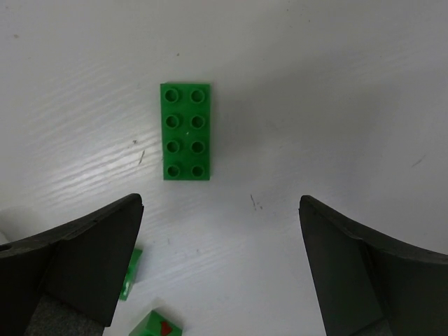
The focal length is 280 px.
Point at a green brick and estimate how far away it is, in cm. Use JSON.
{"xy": [184, 101], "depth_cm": 17.3}
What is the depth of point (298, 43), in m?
0.175
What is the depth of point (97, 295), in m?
0.101
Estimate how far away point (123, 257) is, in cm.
12.5
